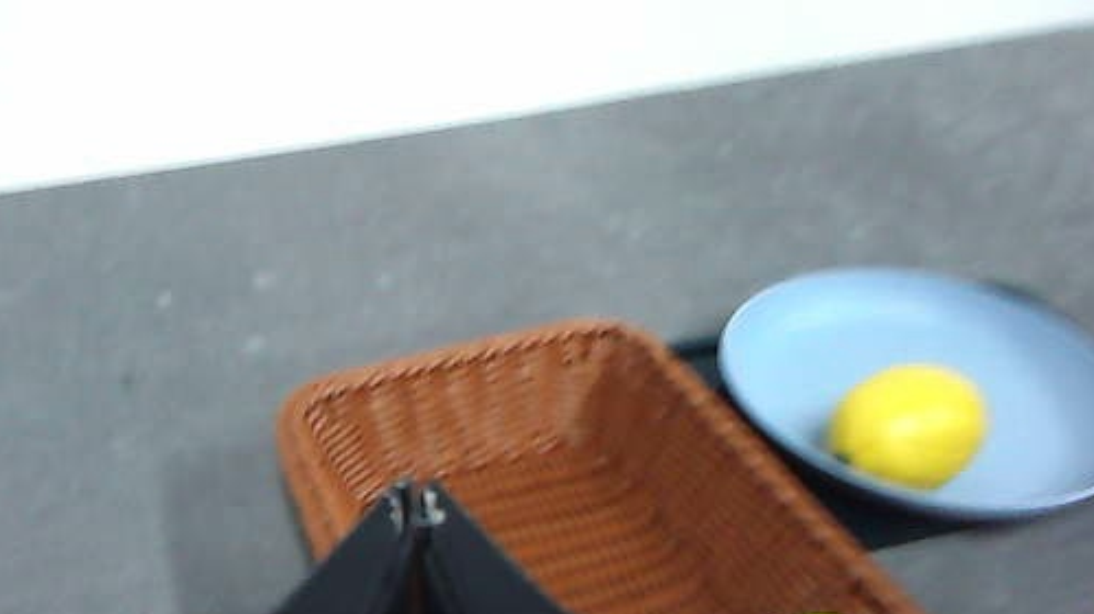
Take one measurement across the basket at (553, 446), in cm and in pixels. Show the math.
Actual size: about 26.1 cm
Edge pixels: (319, 382), (921, 612)
Size in pixels = sqrt((921 - 319)^2 + (612 - 382)^2) = 644 px
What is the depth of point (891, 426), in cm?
46.5
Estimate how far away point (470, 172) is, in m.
0.77
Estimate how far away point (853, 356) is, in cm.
56.7
